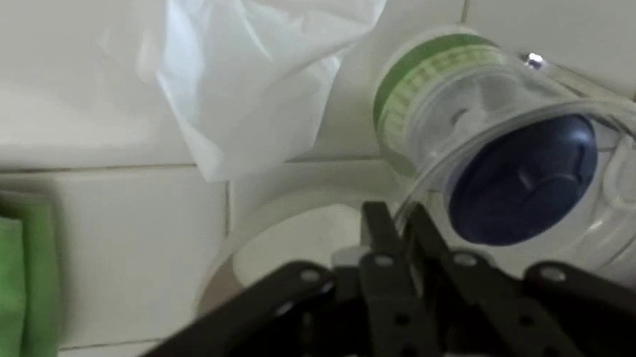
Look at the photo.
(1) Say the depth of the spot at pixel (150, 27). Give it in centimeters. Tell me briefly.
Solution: Roughly 22.4 cm from the viewpoint.
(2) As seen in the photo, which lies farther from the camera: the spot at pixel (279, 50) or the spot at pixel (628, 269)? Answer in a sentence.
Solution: The spot at pixel (628, 269) is farther.
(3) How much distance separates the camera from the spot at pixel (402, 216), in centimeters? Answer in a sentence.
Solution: The depth is 16.5 cm.
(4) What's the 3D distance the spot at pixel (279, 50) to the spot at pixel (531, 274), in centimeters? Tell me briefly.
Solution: Roughly 13.6 cm.
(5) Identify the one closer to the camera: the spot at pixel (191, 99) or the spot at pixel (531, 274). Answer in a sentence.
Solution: The spot at pixel (531, 274) is closer.
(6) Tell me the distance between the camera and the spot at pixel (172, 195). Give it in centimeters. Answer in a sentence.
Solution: I'd estimate 26.5 cm.
